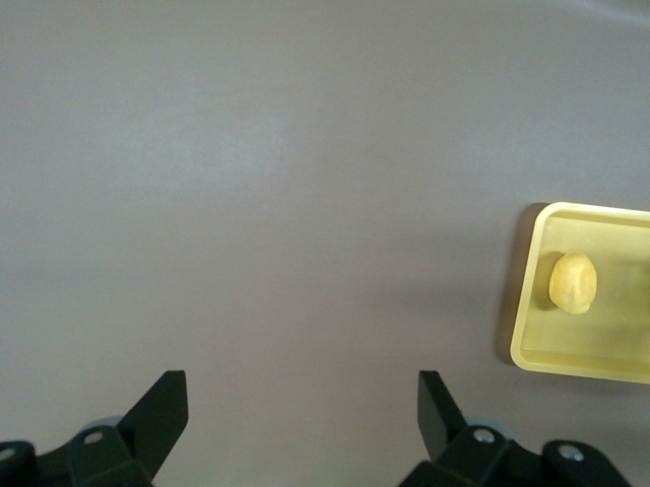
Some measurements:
Euclidean the surface at [282, 321]–the tray at [528, 304] (millimeters): 380
pixel of the potato: [573, 282]
